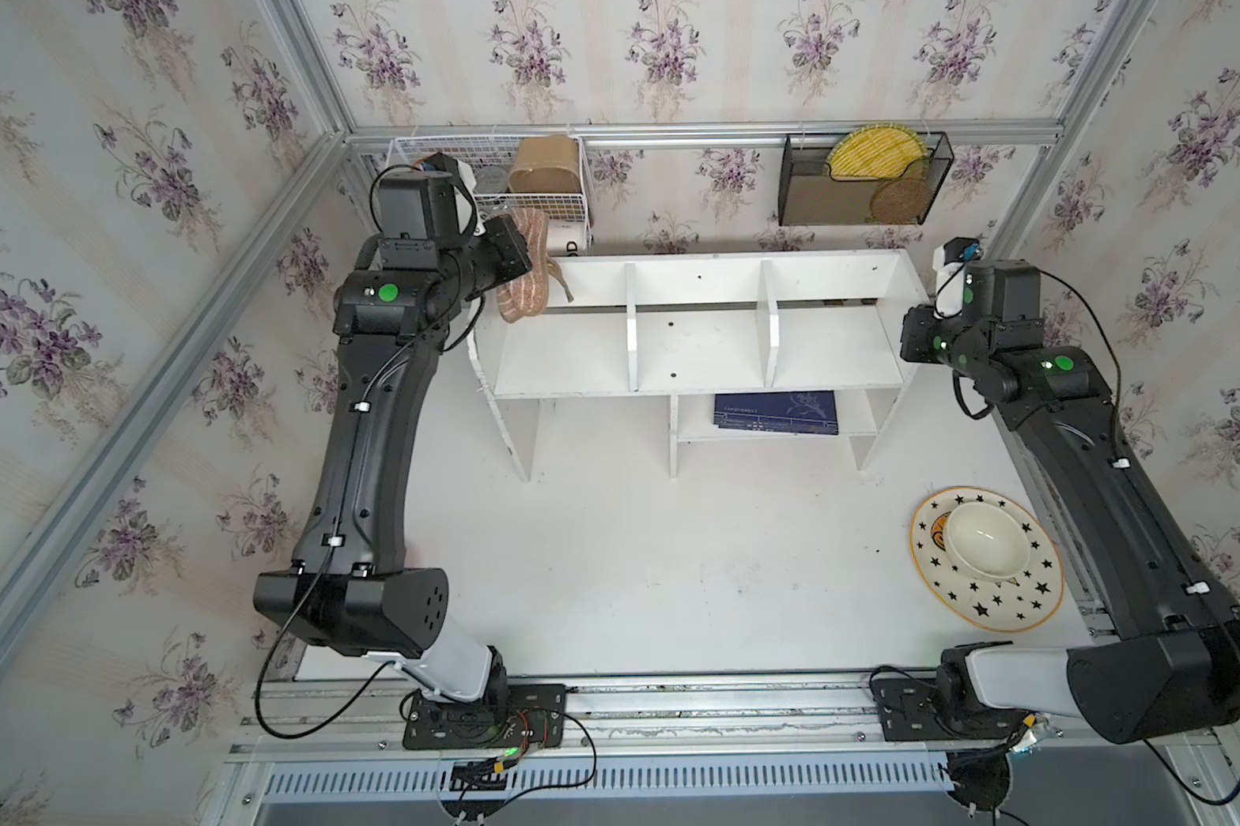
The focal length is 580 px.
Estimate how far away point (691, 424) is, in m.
0.887
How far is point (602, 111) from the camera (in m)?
0.969
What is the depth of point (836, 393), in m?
0.931
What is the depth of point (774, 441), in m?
1.019
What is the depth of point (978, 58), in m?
0.909
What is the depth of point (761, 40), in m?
0.889
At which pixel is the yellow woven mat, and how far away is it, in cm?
(882, 151), 96.4 cm
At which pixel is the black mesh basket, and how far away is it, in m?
(809, 195), 0.972 m
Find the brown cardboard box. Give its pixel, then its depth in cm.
(546, 164), 89.0 cm
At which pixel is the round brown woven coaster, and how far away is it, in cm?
(904, 203), 99.4 cm
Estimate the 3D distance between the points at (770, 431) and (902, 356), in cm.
26.1
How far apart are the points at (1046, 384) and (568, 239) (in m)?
0.708
